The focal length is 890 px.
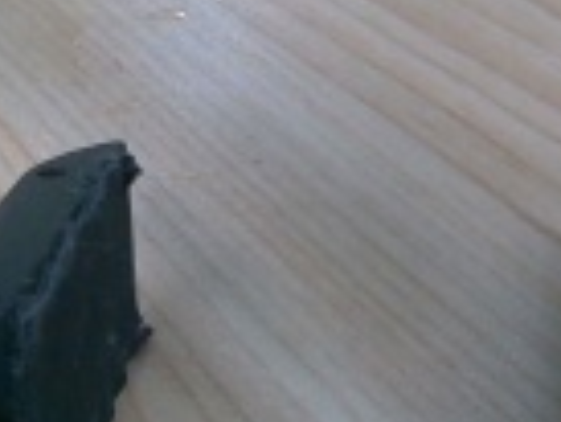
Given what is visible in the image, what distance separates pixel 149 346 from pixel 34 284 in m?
0.043

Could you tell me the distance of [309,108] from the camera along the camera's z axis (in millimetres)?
122

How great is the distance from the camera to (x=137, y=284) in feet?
0.366

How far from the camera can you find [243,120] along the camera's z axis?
4.78 inches

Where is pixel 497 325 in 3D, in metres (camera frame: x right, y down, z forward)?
(0.026, 0.014, 0.107)

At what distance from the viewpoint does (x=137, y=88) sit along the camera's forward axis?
0.408ft

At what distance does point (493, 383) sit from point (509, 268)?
15 millimetres

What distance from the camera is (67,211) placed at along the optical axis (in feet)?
0.250

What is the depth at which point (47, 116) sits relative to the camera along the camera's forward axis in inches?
4.82

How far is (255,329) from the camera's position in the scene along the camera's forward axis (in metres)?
0.108

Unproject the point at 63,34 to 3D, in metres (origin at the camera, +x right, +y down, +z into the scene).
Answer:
(-0.031, -0.026, 0.129)

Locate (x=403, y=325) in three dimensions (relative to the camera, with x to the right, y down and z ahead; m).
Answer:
(0.015, 0.014, 0.108)

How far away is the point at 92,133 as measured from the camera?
0.398 ft

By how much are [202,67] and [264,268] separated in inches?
1.25

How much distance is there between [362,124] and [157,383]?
0.043m

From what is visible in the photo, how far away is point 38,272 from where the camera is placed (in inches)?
2.65

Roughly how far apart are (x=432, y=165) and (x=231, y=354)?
0.036 meters
